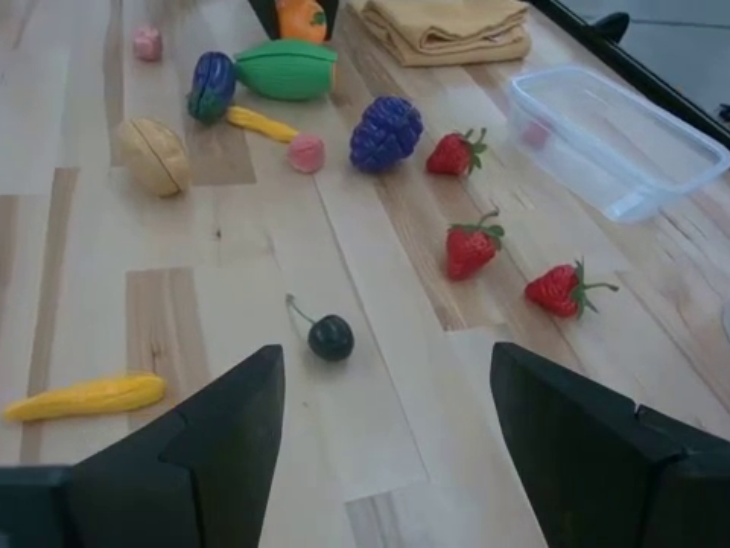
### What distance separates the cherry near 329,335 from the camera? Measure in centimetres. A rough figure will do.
26 cm

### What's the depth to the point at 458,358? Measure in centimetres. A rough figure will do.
29 cm

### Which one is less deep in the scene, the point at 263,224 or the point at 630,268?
the point at 263,224

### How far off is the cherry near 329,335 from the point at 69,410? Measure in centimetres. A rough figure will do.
13 cm

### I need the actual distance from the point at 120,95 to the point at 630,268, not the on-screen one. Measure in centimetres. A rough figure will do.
43 cm

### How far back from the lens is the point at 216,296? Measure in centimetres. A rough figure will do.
28 cm

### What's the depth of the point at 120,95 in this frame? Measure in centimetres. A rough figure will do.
40 cm

